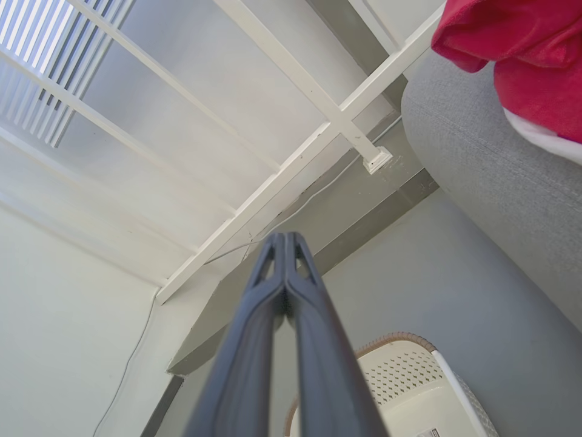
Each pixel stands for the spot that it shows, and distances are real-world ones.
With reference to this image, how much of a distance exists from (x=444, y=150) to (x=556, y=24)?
0.660 ft

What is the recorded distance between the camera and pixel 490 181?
281mm

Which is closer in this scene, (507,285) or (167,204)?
(507,285)

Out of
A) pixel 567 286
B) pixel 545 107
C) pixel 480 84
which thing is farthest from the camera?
pixel 480 84

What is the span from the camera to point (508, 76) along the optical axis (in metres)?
0.226

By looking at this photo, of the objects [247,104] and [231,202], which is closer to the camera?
[247,104]

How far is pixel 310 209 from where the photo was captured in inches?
37.43

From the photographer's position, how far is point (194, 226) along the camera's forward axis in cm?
117.7

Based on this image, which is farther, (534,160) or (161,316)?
(161,316)

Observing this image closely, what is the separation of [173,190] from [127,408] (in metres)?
0.778

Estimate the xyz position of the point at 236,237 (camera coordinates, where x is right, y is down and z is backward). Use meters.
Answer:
(-0.215, 0.073, -1.167)

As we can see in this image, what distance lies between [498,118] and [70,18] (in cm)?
90.0

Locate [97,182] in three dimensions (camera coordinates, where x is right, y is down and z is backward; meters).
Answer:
(-0.689, -0.129, -1.011)

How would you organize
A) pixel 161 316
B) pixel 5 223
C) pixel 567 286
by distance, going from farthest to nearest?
pixel 161 316 > pixel 5 223 > pixel 567 286

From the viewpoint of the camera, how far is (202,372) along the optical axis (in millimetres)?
1018

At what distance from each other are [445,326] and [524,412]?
159 mm

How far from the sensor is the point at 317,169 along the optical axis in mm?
1073

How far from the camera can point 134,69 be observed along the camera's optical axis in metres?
0.845

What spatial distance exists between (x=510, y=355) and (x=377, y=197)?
0.409 m

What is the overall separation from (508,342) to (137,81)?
107.6cm

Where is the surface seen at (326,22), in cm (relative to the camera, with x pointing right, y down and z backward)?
(9.5, -52.8, -79.2)

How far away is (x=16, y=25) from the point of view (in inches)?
27.65

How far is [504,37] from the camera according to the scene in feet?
0.588
